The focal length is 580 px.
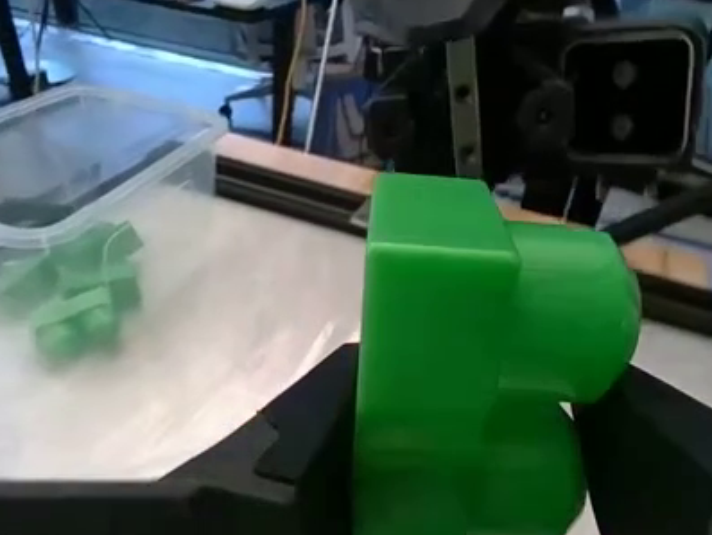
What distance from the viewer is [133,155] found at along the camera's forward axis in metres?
0.646

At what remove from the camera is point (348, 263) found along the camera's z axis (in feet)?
2.192

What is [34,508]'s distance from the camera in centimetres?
3.6

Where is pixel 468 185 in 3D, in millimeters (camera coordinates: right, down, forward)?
(21, -15, 104)

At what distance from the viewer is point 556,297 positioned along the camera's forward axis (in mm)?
78

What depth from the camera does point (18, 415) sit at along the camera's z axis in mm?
466

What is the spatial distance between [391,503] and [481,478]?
14 mm

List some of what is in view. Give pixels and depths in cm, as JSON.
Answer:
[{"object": "green block", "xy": [476, 392], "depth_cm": 8.1}]

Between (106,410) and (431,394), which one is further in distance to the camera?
(106,410)

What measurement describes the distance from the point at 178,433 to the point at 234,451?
428mm

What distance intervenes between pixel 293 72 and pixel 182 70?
4.917 ft

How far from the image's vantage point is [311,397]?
0.082 metres

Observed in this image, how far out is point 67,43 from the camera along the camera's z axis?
376.7 cm

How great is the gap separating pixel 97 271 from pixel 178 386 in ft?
0.376

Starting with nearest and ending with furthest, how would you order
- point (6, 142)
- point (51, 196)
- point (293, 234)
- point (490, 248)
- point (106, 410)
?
point (490, 248)
point (106, 410)
point (6, 142)
point (51, 196)
point (293, 234)

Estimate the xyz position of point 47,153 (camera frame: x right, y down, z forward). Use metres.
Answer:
(-0.309, -0.114, 0.607)

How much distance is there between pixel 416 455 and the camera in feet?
0.277

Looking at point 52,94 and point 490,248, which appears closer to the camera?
point 490,248
